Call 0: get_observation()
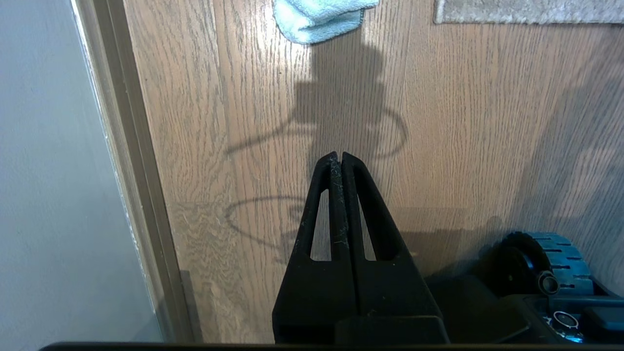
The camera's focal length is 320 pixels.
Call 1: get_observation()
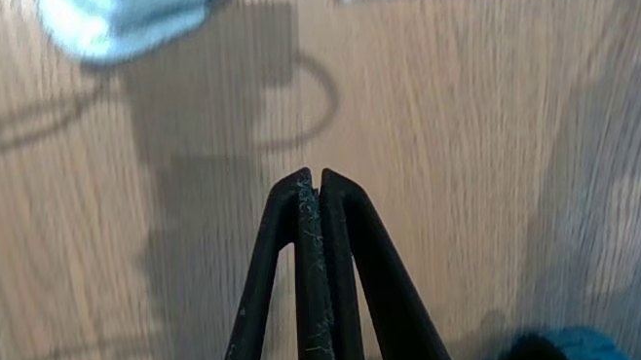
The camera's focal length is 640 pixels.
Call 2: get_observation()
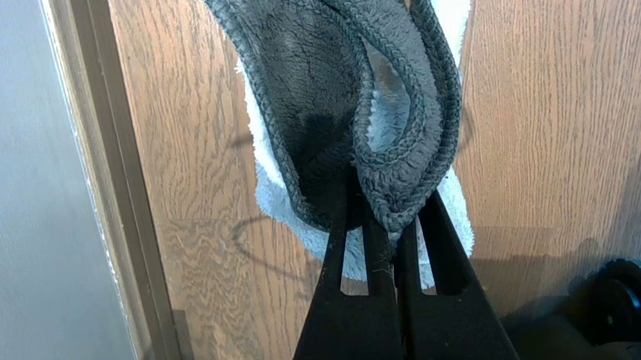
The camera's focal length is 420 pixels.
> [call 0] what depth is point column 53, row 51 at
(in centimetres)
31.6 cm
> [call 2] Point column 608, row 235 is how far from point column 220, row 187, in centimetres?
48.3 cm
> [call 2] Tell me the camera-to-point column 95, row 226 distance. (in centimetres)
45.3 cm
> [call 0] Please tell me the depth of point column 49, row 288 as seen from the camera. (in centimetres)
32.4 cm
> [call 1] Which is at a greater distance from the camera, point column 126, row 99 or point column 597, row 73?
point column 597, row 73
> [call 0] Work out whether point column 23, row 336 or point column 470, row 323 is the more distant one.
point column 470, row 323
